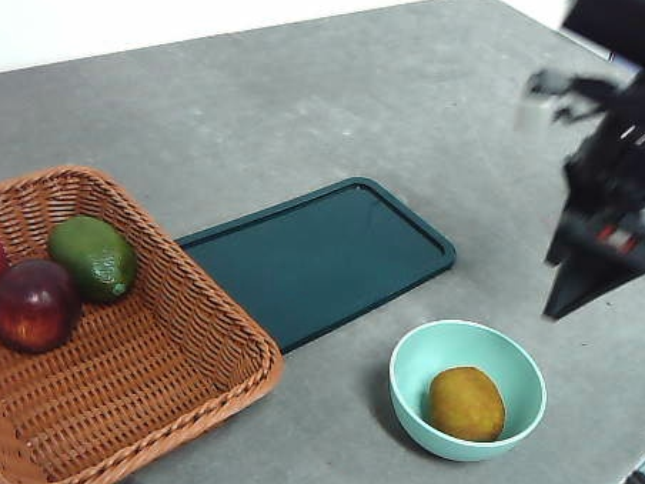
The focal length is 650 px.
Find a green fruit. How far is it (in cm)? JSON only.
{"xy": [96, 254], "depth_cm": 49.6}
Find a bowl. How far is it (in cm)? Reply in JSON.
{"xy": [413, 401], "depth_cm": 51.4}
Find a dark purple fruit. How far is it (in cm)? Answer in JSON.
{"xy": [33, 300], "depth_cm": 45.2}
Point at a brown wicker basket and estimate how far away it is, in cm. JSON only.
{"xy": [136, 381], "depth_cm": 48.6}
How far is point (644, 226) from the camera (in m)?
0.461
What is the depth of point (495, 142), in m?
0.847
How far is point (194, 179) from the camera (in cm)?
68.2
